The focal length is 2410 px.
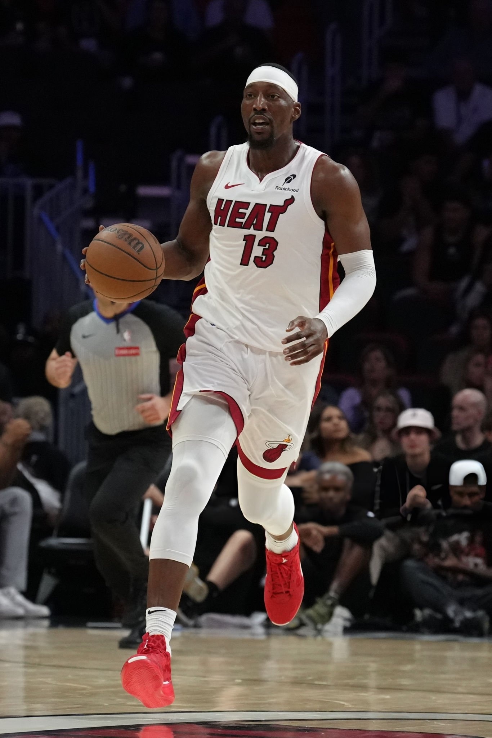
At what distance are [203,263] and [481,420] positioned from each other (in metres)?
6.90

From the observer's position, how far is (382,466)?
54.9 ft

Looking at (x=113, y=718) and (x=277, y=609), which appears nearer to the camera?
(x=113, y=718)

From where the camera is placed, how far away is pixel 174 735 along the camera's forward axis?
7012 mm

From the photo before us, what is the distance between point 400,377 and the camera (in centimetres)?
2125

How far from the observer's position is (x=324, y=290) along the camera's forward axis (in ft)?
30.3

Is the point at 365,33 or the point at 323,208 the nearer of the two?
the point at 323,208

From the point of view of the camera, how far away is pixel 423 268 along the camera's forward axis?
23.4m

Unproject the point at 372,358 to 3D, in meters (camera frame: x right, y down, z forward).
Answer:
(1.07, -0.09, 20.23)

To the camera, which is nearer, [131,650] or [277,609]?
[277,609]

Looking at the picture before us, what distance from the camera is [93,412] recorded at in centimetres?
1343

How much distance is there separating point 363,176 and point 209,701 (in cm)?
1650

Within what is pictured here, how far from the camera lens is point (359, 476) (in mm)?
16937

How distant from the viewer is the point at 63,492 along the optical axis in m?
19.0

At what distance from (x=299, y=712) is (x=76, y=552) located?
30.3 ft

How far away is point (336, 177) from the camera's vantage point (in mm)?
9062

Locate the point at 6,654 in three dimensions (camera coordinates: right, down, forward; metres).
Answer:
(-1.21, 1.44, 12.17)

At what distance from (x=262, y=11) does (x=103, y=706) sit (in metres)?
21.9

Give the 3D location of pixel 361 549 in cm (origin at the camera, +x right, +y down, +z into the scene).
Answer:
(78, 122, 1628)

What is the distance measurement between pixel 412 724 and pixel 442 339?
14.9 m

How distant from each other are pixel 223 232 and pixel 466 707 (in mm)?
2005

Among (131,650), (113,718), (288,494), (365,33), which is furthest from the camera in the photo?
(365,33)

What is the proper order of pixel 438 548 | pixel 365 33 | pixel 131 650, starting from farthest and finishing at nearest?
pixel 365 33 → pixel 438 548 → pixel 131 650
